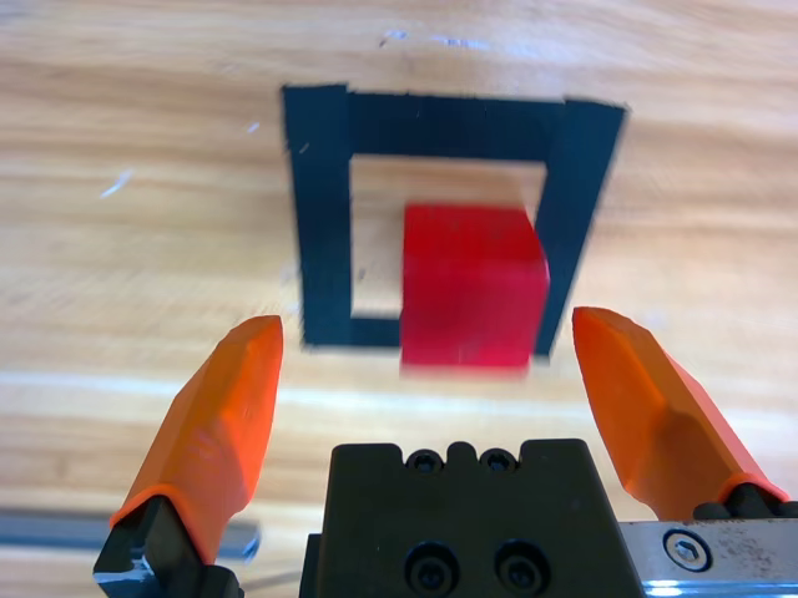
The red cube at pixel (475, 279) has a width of 4 cm.
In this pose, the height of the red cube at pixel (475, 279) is 4 cm.
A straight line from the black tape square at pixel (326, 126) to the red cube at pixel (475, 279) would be 7 cm long.
